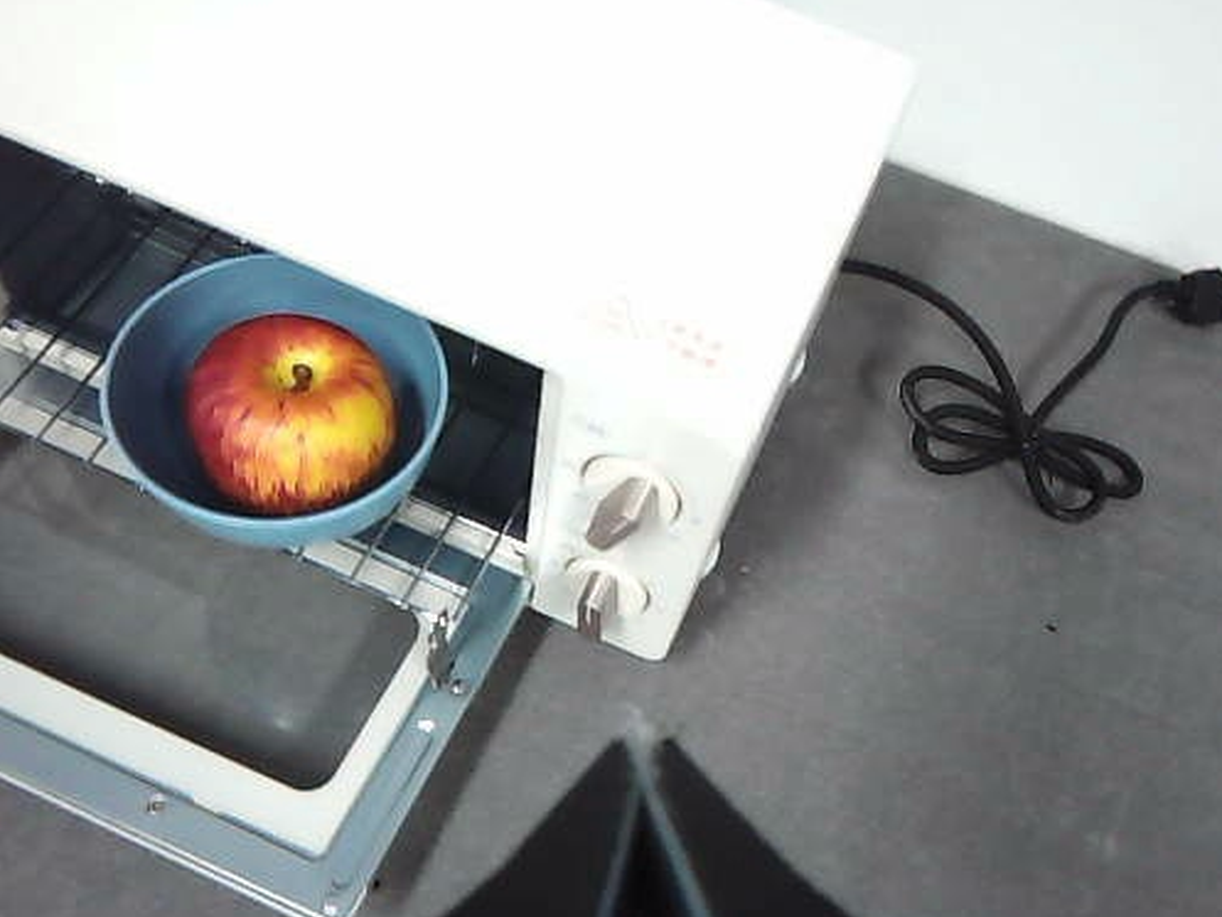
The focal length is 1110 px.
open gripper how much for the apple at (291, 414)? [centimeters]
6.8
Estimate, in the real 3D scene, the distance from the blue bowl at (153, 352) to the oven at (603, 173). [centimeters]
18.0
